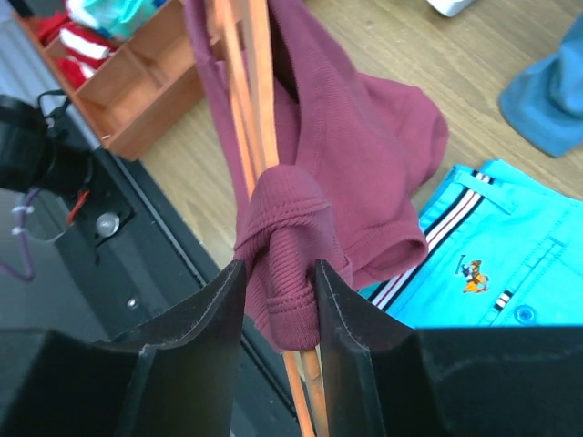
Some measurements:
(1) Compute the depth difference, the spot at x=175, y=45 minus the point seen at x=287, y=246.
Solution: approx. 32.0 cm
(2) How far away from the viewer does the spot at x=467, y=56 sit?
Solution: approx. 36.6 cm
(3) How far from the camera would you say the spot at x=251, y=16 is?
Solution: approx. 11.3 cm
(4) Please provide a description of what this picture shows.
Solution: A black gripper is positioned at a bunched piece of maroon fabric beside long orange strips, with bright blue clothing, other fabric items and an open compartmented box on the surfaces around it.
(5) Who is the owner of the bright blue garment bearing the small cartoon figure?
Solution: The photo does not reveal who owns the garment.
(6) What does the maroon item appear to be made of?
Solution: Soft woven or knitted fabric.
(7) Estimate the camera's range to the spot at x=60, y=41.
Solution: approx. 44.4 cm
